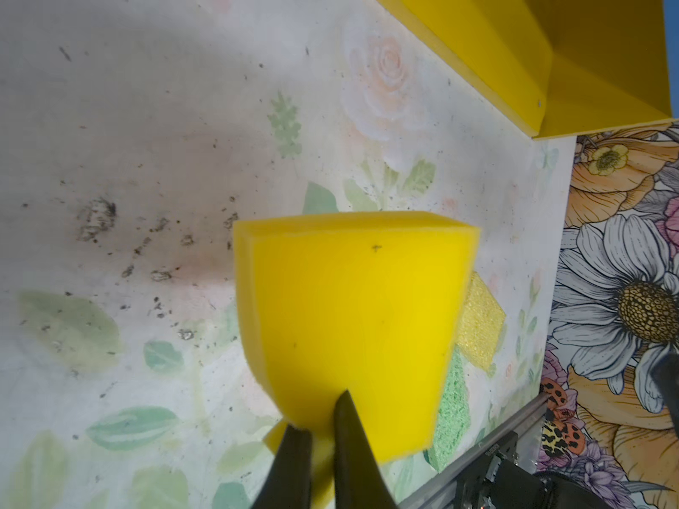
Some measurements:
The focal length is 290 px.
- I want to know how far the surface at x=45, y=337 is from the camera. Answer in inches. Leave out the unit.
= 4.4
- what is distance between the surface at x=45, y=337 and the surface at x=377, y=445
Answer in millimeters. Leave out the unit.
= 135
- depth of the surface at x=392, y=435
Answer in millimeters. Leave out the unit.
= 102
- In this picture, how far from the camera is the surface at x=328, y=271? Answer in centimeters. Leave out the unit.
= 7.2
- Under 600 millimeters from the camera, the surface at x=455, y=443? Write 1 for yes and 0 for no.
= 1
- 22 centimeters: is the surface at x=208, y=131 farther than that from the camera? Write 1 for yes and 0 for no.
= 0
